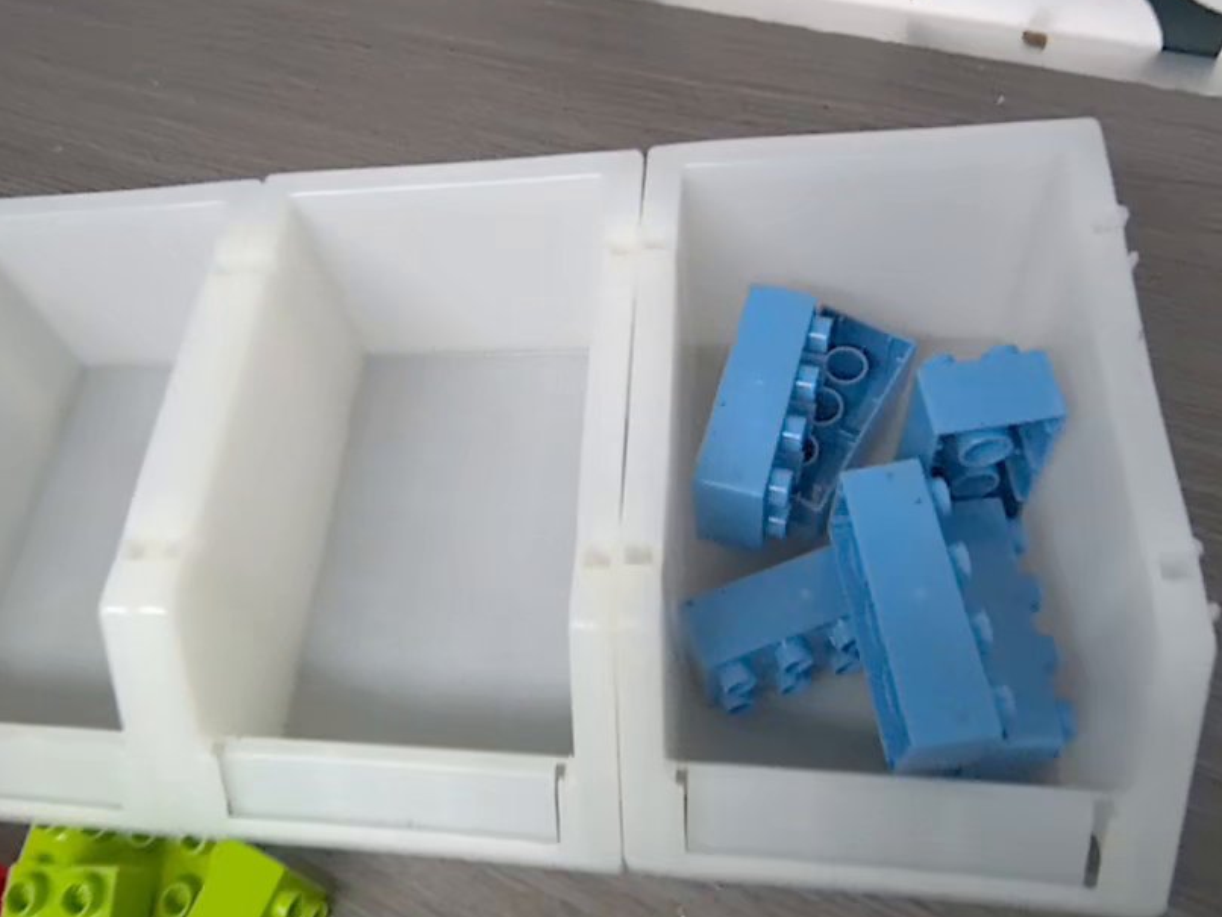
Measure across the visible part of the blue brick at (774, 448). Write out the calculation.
Real size ≈ 6.8 cm
Opposite edges: (732, 544), (835, 312)
Apparent size = √((835 - 732)² + (544 - 312)²) = 254 px
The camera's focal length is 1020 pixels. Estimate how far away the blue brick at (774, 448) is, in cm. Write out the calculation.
Depth = focal length × real size / apparent size = 1020 × 6.8 / 254 = 27.3 cm
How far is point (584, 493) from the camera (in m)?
0.245
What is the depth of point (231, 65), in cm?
49.4
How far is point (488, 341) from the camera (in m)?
0.365
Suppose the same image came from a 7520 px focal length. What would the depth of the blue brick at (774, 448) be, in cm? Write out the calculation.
Depth = focal length × real size / apparent size = 7520 × 6.8 / 254 = 201.3 cm
